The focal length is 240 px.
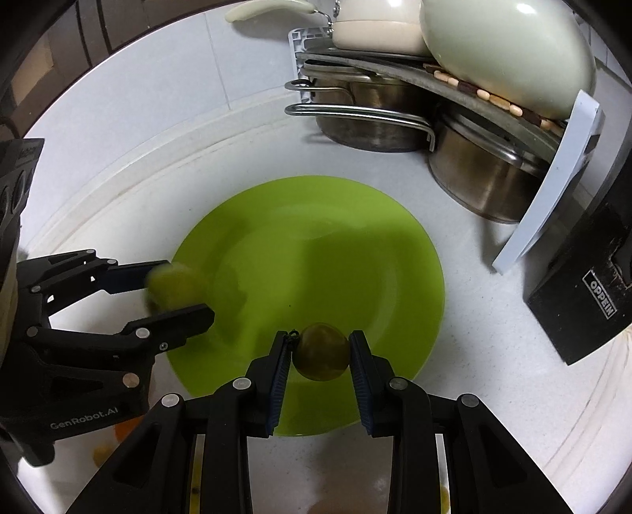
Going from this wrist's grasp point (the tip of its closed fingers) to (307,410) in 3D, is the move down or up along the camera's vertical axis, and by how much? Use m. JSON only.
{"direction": "down", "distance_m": 0.044}

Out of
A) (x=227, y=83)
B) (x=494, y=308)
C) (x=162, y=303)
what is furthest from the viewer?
(x=227, y=83)

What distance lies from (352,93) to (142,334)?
290mm

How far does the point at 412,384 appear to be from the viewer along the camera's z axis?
73 millimetres

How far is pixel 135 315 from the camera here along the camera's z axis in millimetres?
186

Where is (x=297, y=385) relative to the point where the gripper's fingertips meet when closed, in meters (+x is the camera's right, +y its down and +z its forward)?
(-0.015, 0.033, 0.009)

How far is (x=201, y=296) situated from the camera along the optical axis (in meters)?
0.14

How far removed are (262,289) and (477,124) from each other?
9.31 inches

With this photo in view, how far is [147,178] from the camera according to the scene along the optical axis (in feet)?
1.08

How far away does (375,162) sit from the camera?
27.4 centimetres

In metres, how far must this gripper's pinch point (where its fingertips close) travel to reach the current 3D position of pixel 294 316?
0.04

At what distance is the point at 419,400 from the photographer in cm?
6.4

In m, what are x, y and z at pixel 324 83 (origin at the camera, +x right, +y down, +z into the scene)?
(0.006, -0.223, 0.225)

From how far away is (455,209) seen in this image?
222mm

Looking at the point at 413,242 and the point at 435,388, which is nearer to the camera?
the point at 435,388

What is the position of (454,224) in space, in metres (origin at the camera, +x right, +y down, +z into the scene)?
(0.132, -0.046, 0.210)

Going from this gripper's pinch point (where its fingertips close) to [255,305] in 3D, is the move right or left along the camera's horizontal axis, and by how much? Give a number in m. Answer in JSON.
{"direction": "left", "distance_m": 0.049}

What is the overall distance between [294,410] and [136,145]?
17.75 inches

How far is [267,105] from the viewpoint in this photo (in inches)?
13.43

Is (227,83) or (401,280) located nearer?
(401,280)

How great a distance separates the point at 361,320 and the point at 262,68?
411 mm

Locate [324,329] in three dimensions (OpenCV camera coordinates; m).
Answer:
(0.002, 0.026, 0.109)

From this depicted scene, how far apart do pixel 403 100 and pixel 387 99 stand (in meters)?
0.02

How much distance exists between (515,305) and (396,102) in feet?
0.79

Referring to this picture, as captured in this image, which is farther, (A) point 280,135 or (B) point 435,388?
(A) point 280,135

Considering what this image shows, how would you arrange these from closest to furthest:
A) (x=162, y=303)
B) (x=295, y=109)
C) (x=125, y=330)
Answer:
(x=125, y=330), (x=162, y=303), (x=295, y=109)

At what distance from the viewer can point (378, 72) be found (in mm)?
167
